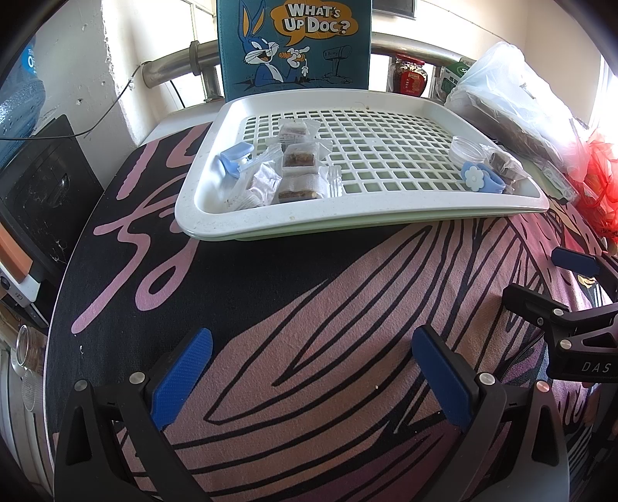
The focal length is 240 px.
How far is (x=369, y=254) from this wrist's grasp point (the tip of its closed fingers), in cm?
5.3

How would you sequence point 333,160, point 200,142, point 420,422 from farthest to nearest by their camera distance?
point 200,142 > point 333,160 > point 420,422

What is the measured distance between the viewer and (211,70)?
12.96 inches

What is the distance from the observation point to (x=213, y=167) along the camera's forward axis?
0.505 feet

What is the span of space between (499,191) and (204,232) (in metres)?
0.218

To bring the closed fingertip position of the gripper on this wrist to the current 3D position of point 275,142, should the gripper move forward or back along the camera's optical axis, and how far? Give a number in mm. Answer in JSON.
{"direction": "forward", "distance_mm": 47}

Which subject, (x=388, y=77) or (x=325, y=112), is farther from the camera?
(x=388, y=77)

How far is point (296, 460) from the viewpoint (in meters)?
0.076

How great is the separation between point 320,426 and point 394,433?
35 mm

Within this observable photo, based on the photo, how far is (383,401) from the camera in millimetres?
92

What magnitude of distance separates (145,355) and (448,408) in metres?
0.147

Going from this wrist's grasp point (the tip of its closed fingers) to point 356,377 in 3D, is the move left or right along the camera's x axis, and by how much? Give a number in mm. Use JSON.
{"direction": "right", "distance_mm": 22}

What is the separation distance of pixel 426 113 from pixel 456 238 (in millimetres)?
250

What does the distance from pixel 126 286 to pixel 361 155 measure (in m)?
0.215

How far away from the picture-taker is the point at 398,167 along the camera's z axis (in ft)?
0.597

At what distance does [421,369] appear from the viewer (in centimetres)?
9.3

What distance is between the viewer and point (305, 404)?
0.093 meters

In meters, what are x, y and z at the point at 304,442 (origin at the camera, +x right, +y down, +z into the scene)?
(-0.003, 0.081, 0.081)

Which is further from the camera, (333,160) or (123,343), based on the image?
(333,160)

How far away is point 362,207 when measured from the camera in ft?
0.368

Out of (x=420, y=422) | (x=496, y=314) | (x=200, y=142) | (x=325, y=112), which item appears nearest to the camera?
(x=420, y=422)

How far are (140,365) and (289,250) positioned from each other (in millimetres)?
114

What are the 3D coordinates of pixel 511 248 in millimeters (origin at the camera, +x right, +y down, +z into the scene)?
(168, -9, 145)

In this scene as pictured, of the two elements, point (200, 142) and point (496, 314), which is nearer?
point (496, 314)

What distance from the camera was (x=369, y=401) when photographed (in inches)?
3.65

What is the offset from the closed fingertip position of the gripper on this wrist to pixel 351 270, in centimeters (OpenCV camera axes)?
(2.4, -2.8, 0.5)

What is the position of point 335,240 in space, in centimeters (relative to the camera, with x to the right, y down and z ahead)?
(1.6, -1.1, 14.8)
